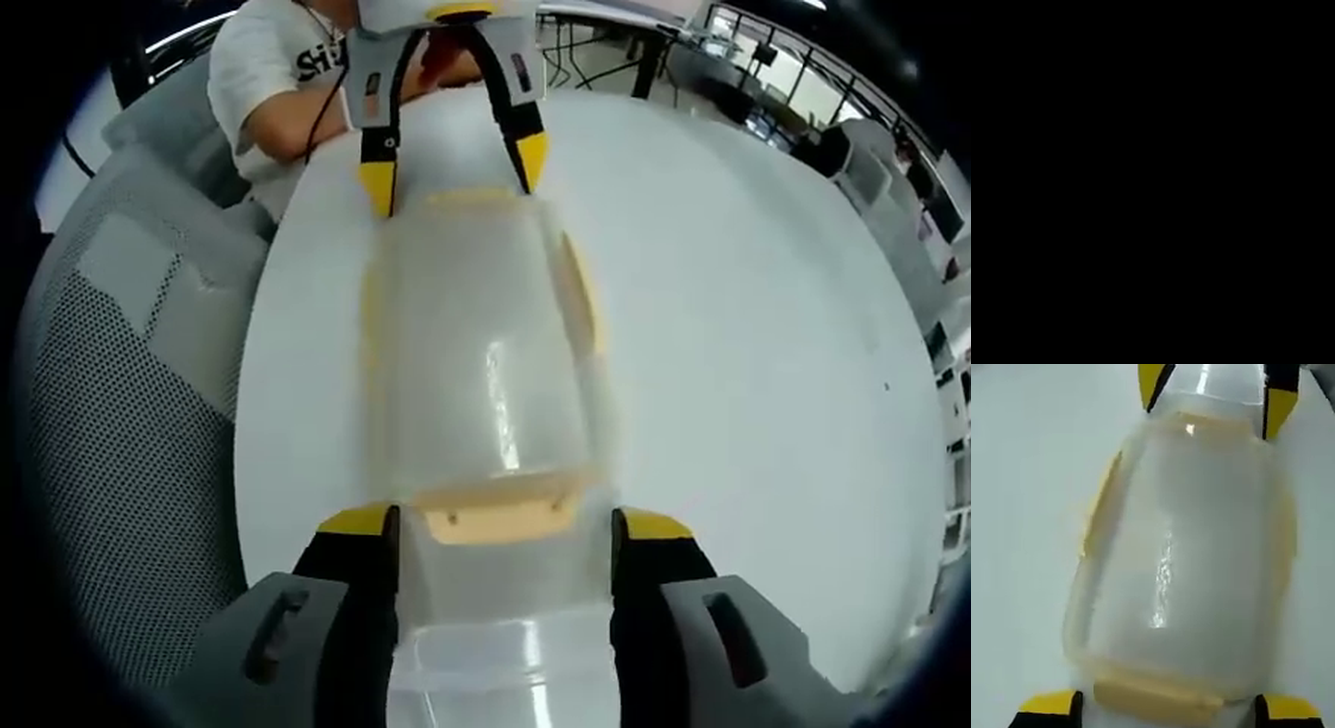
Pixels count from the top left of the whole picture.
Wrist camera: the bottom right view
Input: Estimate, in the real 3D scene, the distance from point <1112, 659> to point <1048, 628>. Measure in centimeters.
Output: About 4.1 cm, straight-line.
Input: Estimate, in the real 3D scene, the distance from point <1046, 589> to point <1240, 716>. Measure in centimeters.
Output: About 13.2 cm, straight-line.
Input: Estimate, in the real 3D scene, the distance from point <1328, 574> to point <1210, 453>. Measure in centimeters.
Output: About 11.6 cm, straight-line.
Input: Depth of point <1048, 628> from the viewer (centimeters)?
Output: It's roughly 13.0 cm from the lens.
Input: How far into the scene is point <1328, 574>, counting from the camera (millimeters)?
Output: Close to 131 mm.
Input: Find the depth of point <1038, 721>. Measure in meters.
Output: Depth: 0.071 m.
